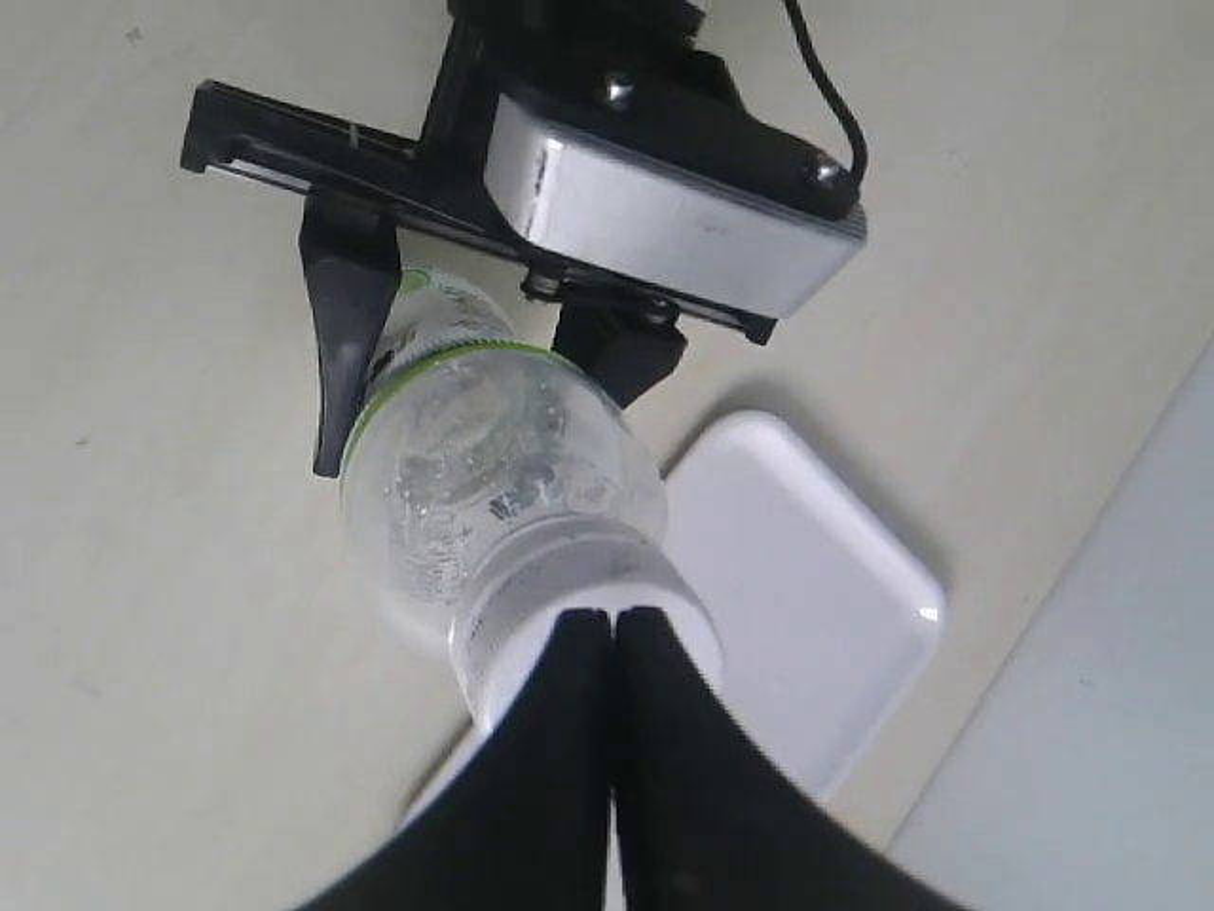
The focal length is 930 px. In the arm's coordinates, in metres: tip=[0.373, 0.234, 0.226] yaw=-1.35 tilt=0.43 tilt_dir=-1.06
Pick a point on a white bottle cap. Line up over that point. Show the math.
White bottle cap: pixel (554, 568)
Spot straight below the gripper: (536, 588)
Gap right in the image ≈ 0.000 m
Gap up in the image ≈ 0.005 m
Image right, in the arm's axes = (cos(yaw), sin(yaw)) = (cos(-1.35), sin(-1.35)) = (0.219, -0.976)
Image up, in the arm's axes = (-sin(yaw), cos(yaw)) = (0.976, 0.219)
Move = gap right × image right + gap up × image up = 0.000 × (0.219, -0.976) + 0.005 × (0.976, 0.219) = (0.005, 0.001) m
Target = tip + move = (0.373, 0.234) + (0.005, 0.001) = (0.378, 0.235) m
Distance to move = √(0.005² + 0.001²) = 0.005 m
Lined up before the move (within 0.02 m)? 0.005 < 0.02, so yes
